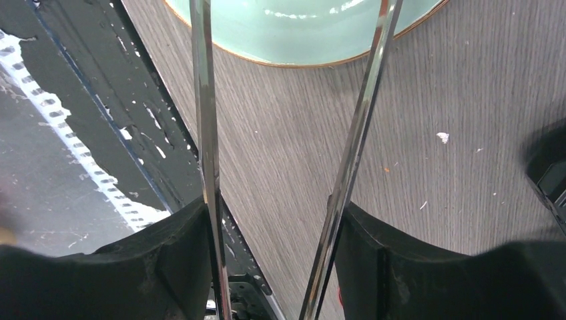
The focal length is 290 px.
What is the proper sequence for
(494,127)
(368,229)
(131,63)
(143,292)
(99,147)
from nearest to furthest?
(143,292)
(368,229)
(494,127)
(131,63)
(99,147)

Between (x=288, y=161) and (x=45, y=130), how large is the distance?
230 mm

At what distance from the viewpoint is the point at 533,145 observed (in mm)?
193

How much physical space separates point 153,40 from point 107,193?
18.3cm

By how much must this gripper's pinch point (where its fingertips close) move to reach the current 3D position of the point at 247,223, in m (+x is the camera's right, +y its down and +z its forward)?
(-0.030, 0.043, 0.145)

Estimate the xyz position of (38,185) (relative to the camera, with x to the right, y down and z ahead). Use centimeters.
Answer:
(-26.8, 2.4, 31.8)

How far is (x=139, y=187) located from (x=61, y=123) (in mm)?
89

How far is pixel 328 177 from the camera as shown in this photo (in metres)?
0.242

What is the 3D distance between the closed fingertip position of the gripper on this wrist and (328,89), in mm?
93

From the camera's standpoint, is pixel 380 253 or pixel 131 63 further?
pixel 131 63

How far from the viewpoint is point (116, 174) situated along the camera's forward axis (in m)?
0.284

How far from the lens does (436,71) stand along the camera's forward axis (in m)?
0.179

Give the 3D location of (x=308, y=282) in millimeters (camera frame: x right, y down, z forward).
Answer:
(33, 138, 333)

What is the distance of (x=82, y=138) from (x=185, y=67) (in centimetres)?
13.5

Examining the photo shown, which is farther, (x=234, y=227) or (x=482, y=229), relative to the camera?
(x=234, y=227)

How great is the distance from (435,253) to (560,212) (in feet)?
0.504

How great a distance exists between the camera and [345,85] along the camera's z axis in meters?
0.195

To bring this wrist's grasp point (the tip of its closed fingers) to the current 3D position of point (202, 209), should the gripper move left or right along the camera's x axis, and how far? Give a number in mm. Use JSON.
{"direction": "left", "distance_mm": 27}

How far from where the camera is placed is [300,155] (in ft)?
0.769

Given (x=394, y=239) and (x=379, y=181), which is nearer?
(x=394, y=239)

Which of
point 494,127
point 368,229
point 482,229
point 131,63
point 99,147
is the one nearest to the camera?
point 368,229

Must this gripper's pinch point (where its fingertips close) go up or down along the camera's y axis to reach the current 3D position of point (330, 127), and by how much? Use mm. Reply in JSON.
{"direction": "up", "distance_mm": 45}

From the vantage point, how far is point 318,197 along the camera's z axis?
256mm

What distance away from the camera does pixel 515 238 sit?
24.1 cm

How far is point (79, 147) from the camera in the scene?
0.272 metres

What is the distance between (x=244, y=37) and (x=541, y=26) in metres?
0.164

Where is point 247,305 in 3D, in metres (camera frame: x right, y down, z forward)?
(-0.041, 0.181, 0.367)
